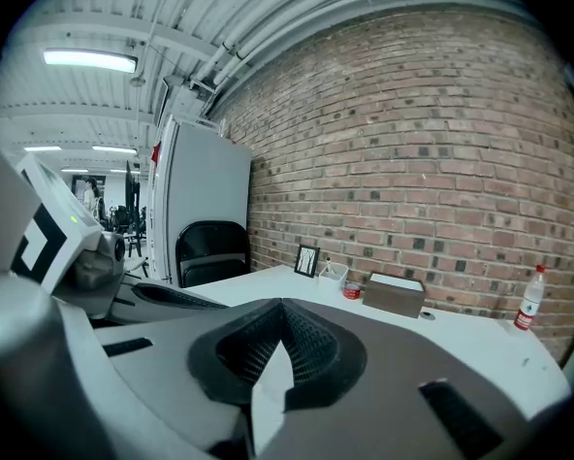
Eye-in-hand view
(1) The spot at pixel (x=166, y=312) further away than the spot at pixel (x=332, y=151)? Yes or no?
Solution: No.
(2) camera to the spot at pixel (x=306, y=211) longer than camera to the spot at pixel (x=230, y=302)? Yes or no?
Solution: Yes.
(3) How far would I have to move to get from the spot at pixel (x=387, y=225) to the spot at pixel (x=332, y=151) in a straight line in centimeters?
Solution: 42.3 centimeters.
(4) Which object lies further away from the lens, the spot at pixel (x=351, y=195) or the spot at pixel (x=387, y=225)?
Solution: The spot at pixel (x=351, y=195).
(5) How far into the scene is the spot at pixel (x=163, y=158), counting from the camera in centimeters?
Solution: 53.9 centimeters.
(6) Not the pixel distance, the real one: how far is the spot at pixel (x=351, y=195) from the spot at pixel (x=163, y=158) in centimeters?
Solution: 90.1 centimeters.
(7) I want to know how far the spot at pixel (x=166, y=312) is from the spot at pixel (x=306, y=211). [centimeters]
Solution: 71.9 centimeters.
